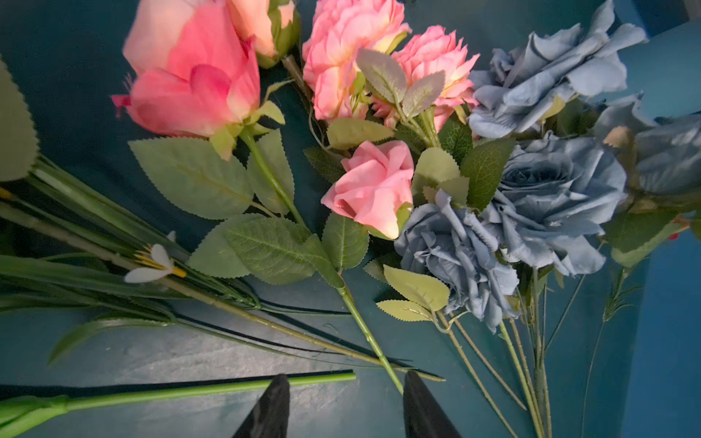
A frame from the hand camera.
In the end effector's own frame, reaching the pink rose @ x=366, y=196 takes a move of 1 cm right, 4 cm up and 7 cm forward.
Counting only the direction the gripper points, the thin stem @ x=522, y=402 is ahead of the jaw tips by 12 cm.
In the photo, the thin stem @ x=522, y=402 is found to the right of the gripper.
